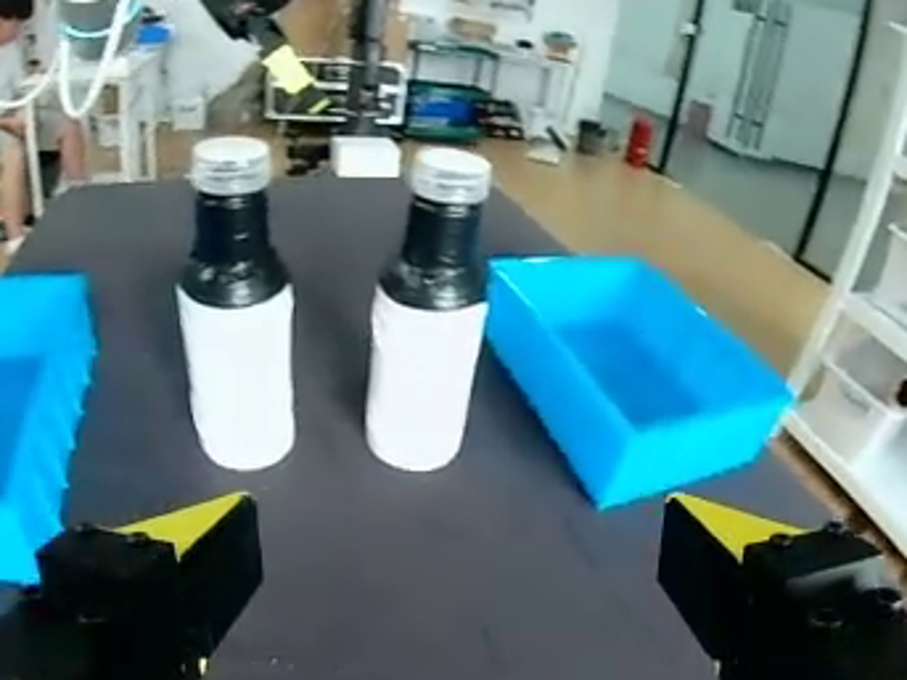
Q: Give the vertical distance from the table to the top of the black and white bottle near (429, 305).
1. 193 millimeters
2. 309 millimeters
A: 1
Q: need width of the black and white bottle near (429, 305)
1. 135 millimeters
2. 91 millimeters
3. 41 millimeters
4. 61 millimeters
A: 4
